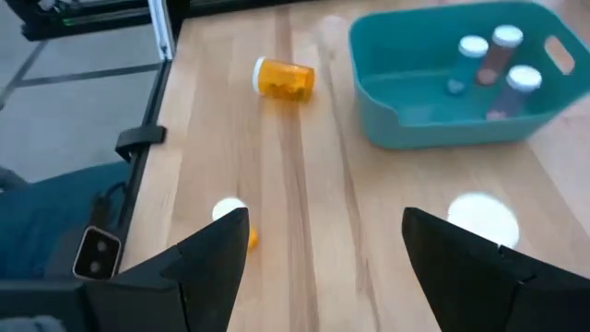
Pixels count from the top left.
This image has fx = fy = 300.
Left or right of the gripper: the white round cap located at (472, 44)?
right
Say whether I should move up or down, in my camera's view, to point at the bottle located at (507, 38).
up
How far must the jaws travel forward to reach the level of the white round cap located at (472, 44), in centimeters? Just the number.
23.2
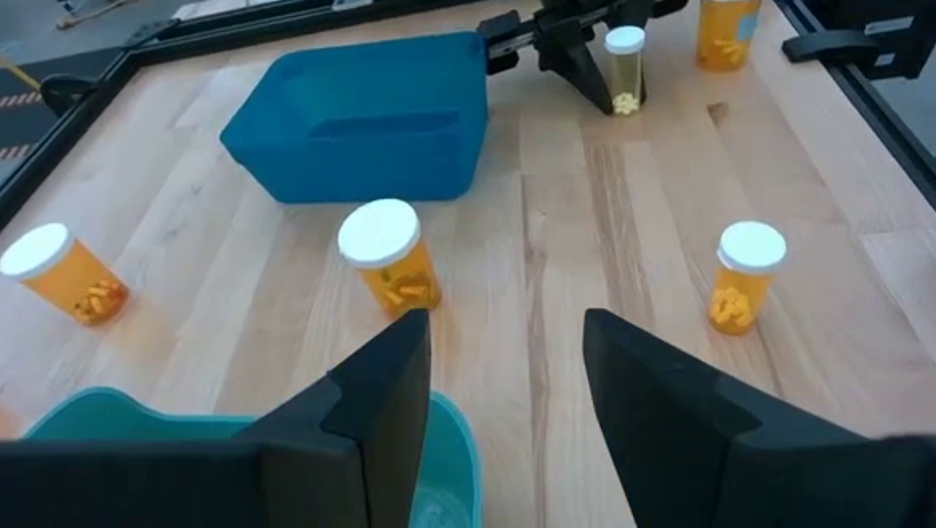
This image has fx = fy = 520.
Left or right of the gripper: the teal bin located at (100, 414)?
left
Say whether I should move up or down, in my camera's view, to point at the teal bin located at (100, 414).
down
How far must the jaws travel forward to reach the level of the teal bin located at (100, 414), in centimeters? Just the number.
9.6
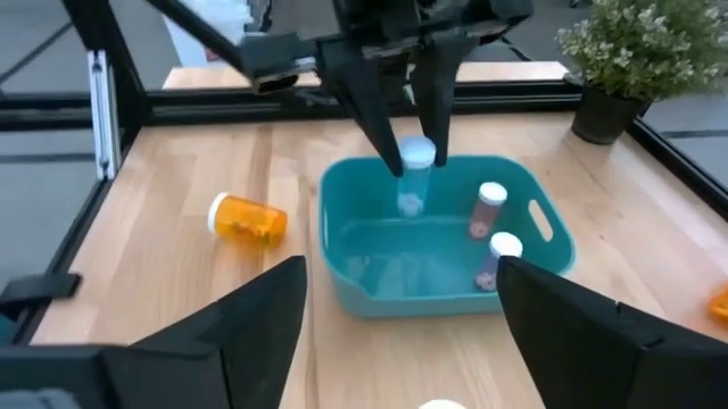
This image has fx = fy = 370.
Left or right of the gripper: the white cap located at (418, 151)?
right
How far must the jaws travel forward to reach the level of the white cap located at (418, 151), in centimeters? Just the number.
13.8
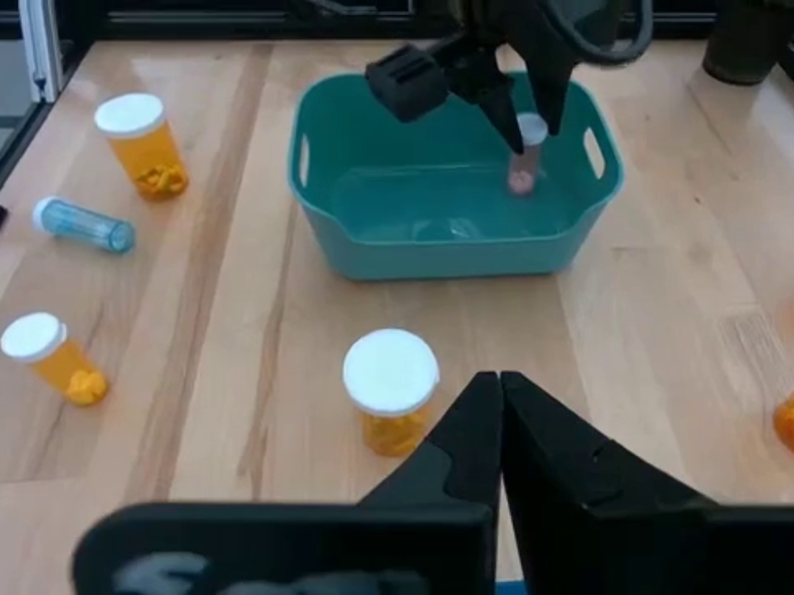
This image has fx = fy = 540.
Left or right of the gripper: the teal bin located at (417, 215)?
left
How far must the jaws travel forward to reach the level of the small medicine bottle located at (392, 364), in centimeters? Just the number.
13.3
